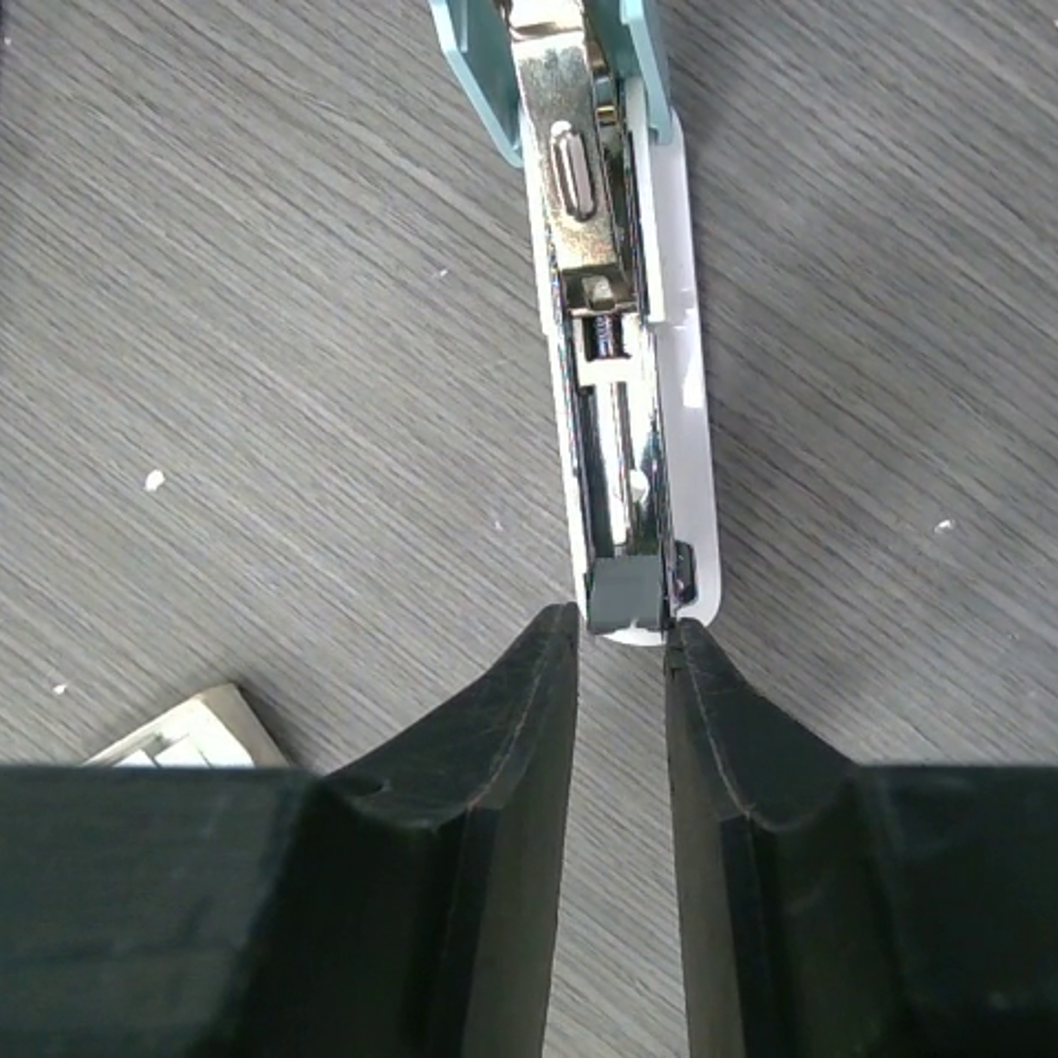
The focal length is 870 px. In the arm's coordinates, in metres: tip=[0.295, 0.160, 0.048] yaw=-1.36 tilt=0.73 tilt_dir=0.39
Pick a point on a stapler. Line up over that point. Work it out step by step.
Stapler: at (565, 78)
Spot straight below the gripper: (617, 632)
Error right in the image ≈ -0.005 m
Error up in the image ≈ 0.085 m
Image right, in the arm's axes = (cos(yaw), sin(yaw)) = (cos(-1.36), sin(-1.36)) = (0.209, -0.978)
Image up, in the arm's axes = (-sin(yaw), cos(yaw)) = (0.978, 0.209)
Move = error right × image right + error up × image up = -0.005 × (0.209, -0.978) + 0.085 × (0.978, 0.209) = (0.082, 0.023) m
New position = tip + move = (0.295, 0.160) + (0.082, 0.023) = (0.377, 0.183) m
Distance to move = √(0.082² + 0.023²) = 0.085 m
Already lined up (within 0.02 m)? 0.085 ≥ 0.02, so no
